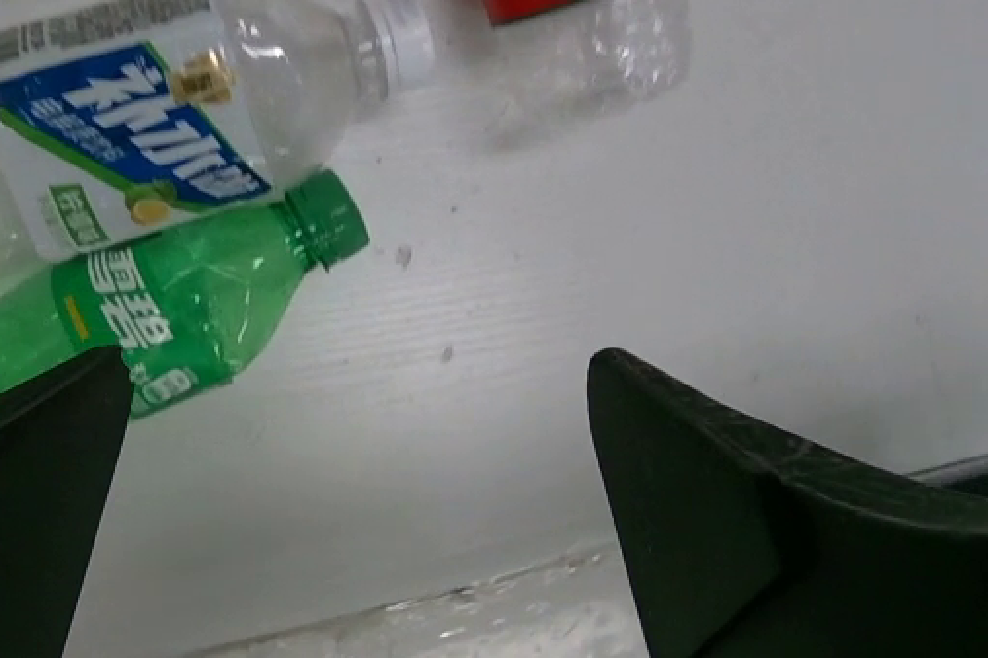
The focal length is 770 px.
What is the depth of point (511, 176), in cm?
29.9
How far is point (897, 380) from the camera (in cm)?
36.6
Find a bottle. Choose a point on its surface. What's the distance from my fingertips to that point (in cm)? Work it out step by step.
Where the fingertips would meet: pixel (355, 362), depth ≈ 14.9 cm
Bottle: pixel (96, 127), depth ≈ 20.4 cm
Forward = object depth - fingertip depth = 20.4 - 14.9 = 5.5 cm
Right of the fingertips ≈ -7.2 cm
Down from the fingertips ≈ -5.7 cm
Total distance = √(forward² + right² + down²) = √(5.5² + (-7.2)² + (-5.7)²) = 10.7 cm
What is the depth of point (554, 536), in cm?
35.0
